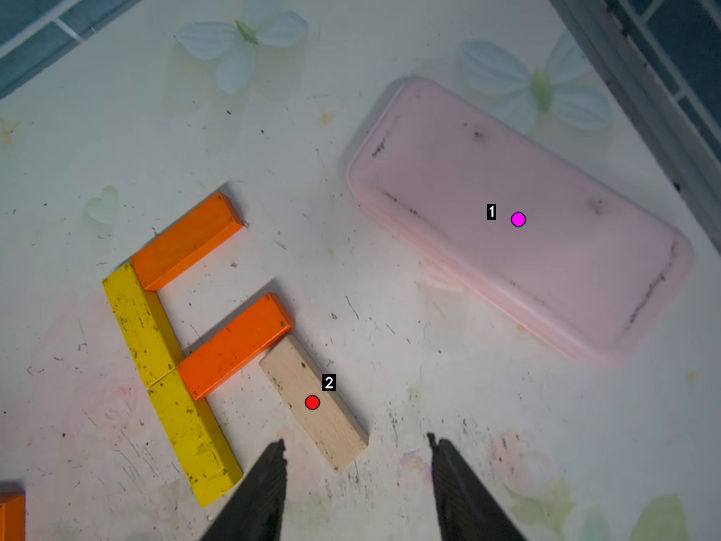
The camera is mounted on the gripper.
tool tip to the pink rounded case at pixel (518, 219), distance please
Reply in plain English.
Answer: The gap is 15.6 centimetres.
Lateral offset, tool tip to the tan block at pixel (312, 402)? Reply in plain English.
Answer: About 2.8 centimetres to the left.
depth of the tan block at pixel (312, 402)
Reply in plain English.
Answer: Close to 21.1 centimetres.
